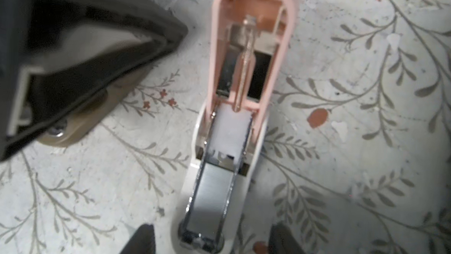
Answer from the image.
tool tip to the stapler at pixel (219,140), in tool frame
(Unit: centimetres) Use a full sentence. The displacement from the fingertips to the stapler at pixel (219,140) in the end-effector frame is 0.4 centimetres to the right, 2.5 centimetres up and 2.3 centimetres forward.
